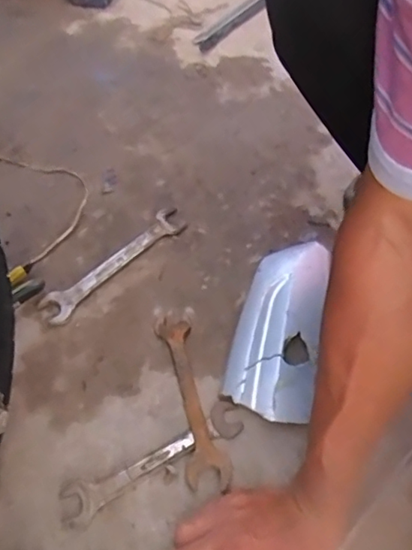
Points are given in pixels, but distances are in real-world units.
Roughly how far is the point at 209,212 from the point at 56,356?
26.7 centimetres

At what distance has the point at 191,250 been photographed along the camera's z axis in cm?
69.2

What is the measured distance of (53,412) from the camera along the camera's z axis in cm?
58.0

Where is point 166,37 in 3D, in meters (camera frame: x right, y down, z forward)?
(-0.072, -0.429, 0.972)

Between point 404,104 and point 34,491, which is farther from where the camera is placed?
point 34,491

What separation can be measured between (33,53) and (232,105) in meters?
0.43

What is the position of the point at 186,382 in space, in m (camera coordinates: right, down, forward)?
(-0.021, 0.113, 0.578)

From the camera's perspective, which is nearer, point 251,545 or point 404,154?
point 404,154

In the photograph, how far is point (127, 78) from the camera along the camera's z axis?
35.26 inches

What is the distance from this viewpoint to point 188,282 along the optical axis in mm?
666

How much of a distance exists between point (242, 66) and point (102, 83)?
0.23 metres

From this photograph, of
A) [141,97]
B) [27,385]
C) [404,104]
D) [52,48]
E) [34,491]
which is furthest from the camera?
[52,48]

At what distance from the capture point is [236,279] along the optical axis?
0.66 m

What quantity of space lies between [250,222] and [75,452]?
1.139ft

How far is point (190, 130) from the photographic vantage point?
807 millimetres

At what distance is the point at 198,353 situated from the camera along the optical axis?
600mm

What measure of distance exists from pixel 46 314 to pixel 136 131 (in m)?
0.33

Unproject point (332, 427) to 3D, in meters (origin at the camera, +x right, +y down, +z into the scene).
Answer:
(0.095, 0.115, 0.419)

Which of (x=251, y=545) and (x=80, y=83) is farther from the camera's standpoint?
(x=80, y=83)

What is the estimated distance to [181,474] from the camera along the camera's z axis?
530 mm

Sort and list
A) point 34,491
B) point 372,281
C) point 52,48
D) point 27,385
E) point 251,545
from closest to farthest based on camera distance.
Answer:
point 372,281 < point 251,545 < point 34,491 < point 27,385 < point 52,48

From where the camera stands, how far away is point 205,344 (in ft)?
1.99

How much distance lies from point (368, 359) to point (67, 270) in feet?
1.37
